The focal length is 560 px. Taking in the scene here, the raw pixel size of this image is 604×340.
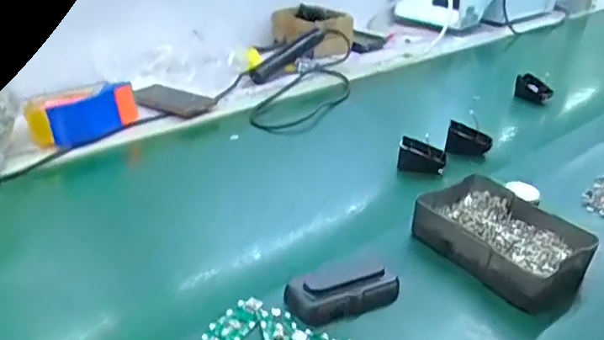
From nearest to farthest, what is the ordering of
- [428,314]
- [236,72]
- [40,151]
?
[428,314]
[40,151]
[236,72]

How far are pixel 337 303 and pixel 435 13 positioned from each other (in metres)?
1.292

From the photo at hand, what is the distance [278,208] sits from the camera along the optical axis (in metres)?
1.023

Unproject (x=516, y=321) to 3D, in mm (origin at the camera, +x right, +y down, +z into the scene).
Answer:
(205, 145, 534)

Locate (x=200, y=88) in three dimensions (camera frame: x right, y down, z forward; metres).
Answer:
(-0.193, -0.154, 1.062)

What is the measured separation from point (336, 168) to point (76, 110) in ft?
1.384

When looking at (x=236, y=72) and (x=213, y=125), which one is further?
(x=236, y=72)

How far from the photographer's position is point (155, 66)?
109.2 centimetres

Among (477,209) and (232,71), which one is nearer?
(477,209)

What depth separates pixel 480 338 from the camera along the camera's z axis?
51.3 cm

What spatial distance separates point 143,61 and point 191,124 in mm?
250

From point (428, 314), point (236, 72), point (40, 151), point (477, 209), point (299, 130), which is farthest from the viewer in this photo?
point (236, 72)

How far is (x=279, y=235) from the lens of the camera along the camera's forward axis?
1039mm

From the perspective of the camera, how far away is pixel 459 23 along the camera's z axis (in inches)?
59.51

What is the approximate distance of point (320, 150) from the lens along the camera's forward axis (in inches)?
37.25

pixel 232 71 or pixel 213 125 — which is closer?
pixel 213 125

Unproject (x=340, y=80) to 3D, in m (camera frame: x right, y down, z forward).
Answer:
(0.076, -0.178, 1.110)

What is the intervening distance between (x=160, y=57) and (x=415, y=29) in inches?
33.57

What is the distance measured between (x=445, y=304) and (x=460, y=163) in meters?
0.346

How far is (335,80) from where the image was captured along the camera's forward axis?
1.109 meters

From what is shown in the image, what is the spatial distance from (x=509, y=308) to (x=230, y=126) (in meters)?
0.563

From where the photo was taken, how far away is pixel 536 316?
533 mm

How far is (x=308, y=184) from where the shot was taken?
0.991m
